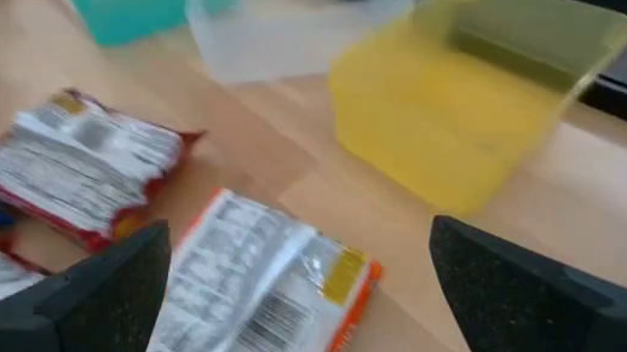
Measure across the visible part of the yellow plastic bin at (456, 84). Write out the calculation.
Actual span ≈ 13.6 cm
Opposite edges: (412, 10), (544, 135)
Span in the image = √((544 − 412)² + (135 − 10)²) = 182 px
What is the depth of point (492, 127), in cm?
29.6
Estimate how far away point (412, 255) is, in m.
0.238
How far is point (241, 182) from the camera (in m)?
0.283
